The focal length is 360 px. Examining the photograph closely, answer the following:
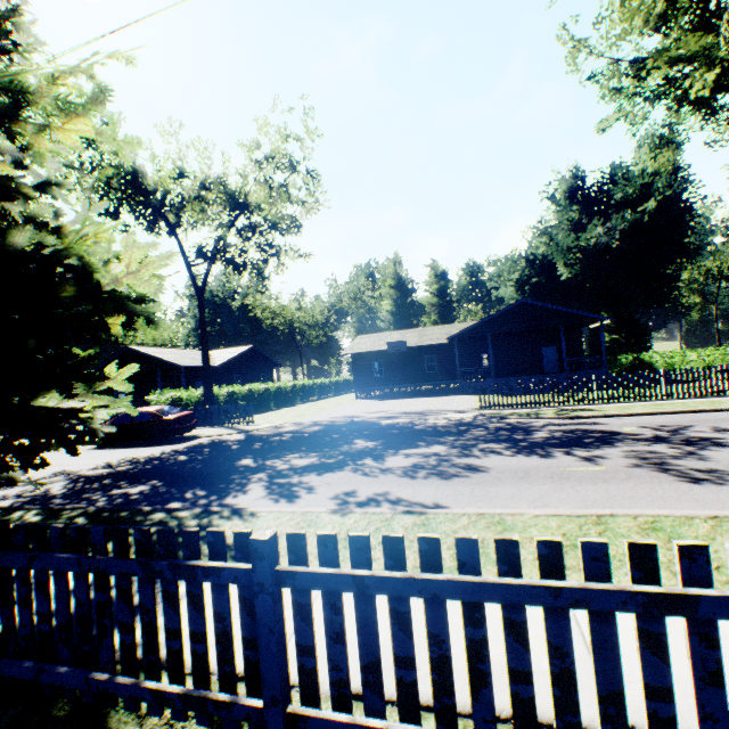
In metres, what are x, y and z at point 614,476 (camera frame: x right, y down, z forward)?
(4.42, 1.98, 6.45)

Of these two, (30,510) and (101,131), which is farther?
(30,510)

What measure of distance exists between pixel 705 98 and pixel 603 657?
89.2ft

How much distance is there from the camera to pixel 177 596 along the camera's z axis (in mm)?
2371

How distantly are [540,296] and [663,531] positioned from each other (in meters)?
43.1

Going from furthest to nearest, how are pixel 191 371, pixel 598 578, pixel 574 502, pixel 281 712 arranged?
pixel 191 371
pixel 574 502
pixel 281 712
pixel 598 578

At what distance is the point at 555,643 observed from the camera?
69.6 inches

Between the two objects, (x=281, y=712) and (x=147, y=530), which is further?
(x=147, y=530)

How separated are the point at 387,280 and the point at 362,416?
5148 centimetres

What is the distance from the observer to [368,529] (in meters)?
4.95

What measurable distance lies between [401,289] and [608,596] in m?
68.8

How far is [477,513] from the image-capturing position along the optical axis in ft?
16.9

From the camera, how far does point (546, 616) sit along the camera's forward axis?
1.78m

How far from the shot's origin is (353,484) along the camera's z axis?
743 centimetres

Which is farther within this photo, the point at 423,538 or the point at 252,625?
the point at 252,625

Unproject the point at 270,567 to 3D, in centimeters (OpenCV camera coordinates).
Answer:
(-54, 117, 209)

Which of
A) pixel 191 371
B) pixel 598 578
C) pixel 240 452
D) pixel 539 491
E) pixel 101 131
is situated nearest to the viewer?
pixel 598 578

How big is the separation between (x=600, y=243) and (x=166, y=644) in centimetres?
4263

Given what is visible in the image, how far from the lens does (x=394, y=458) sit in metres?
9.33

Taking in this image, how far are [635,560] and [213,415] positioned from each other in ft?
71.6

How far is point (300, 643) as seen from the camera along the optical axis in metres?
2.13

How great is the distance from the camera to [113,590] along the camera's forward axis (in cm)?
399

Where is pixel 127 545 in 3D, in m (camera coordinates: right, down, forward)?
(-1.62, 1.23, 2.49)
